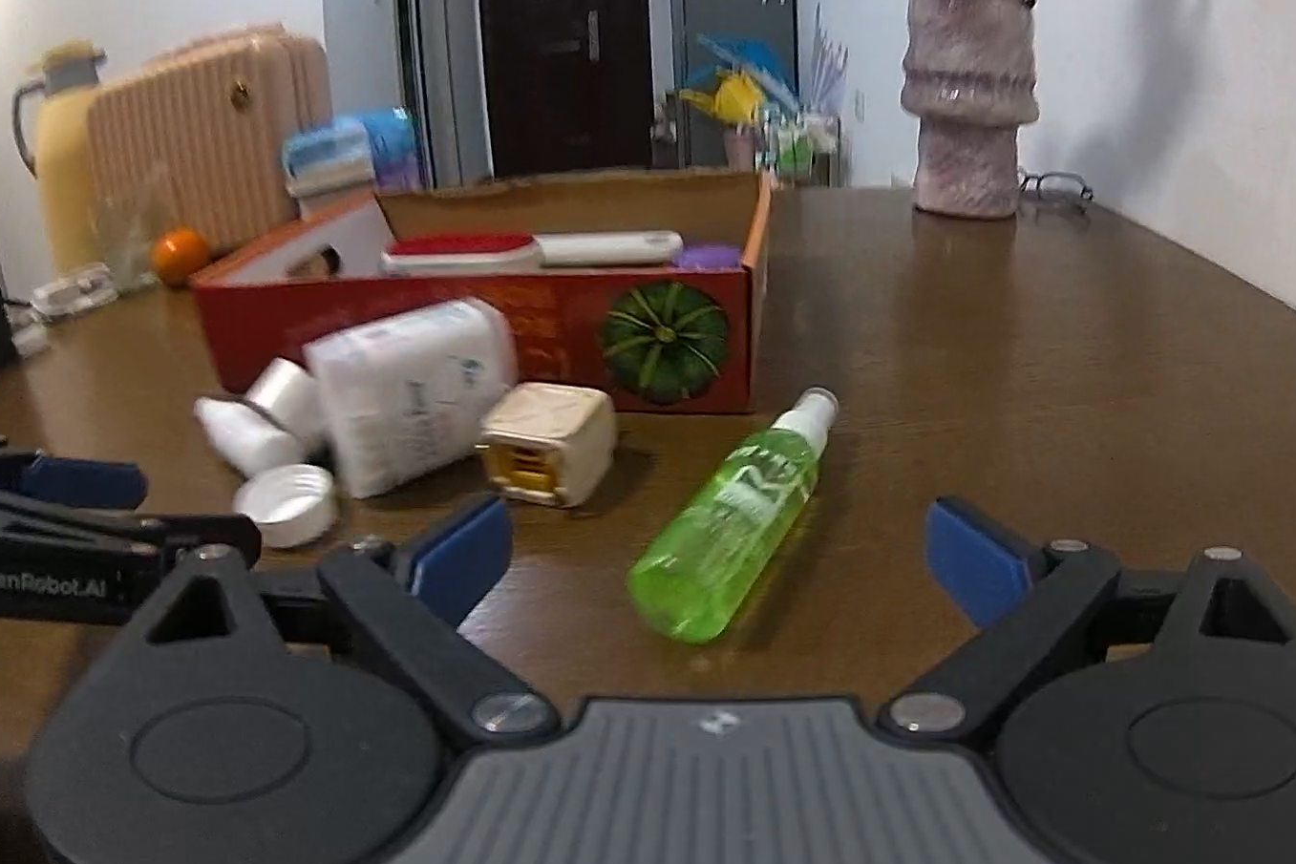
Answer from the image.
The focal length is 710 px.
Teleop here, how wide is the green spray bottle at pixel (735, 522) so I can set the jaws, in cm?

3.1 cm

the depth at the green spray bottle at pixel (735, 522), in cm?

20.9 cm

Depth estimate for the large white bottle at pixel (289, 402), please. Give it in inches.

10.6 in

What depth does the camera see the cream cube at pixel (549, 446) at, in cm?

25.2 cm

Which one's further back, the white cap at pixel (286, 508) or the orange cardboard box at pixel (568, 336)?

the orange cardboard box

